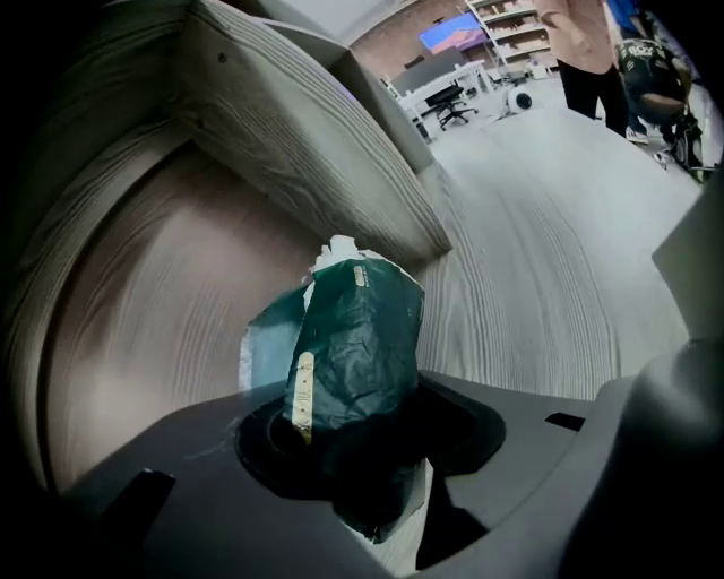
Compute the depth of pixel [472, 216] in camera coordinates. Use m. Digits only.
0.18

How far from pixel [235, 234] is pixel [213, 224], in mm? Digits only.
23

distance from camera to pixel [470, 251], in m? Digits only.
0.16

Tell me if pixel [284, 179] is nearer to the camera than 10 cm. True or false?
False.

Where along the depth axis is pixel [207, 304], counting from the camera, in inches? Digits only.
4

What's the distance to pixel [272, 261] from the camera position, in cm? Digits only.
16

